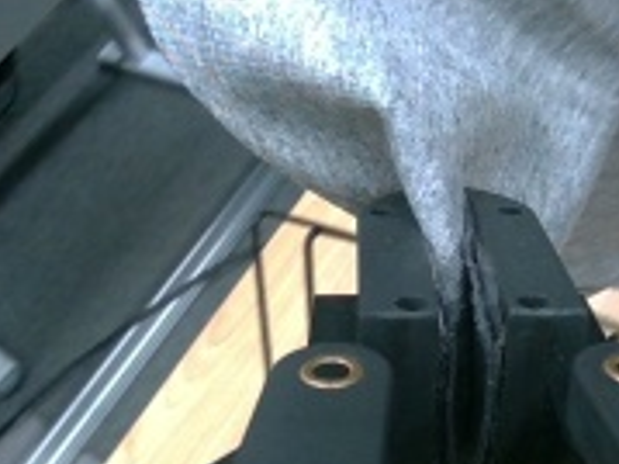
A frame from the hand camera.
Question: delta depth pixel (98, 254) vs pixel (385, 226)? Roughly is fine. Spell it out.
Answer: One hundred forty-nine centimetres.

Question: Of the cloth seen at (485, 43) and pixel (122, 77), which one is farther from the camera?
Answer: Pixel (122, 77).

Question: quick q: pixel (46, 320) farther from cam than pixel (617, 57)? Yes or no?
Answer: Yes.

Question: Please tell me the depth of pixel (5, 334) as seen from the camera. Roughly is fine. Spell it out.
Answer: One hundred fifty-five centimetres.

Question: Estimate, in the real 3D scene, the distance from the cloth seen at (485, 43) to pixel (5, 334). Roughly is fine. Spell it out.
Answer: One hundred fifty-eight centimetres.

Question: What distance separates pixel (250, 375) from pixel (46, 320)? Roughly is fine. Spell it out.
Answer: One hundred sixteen centimetres.

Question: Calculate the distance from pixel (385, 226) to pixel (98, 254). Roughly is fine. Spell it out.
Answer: One hundred fifty-six centimetres.

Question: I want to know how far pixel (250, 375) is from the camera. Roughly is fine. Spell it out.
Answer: Forty-eight centimetres.

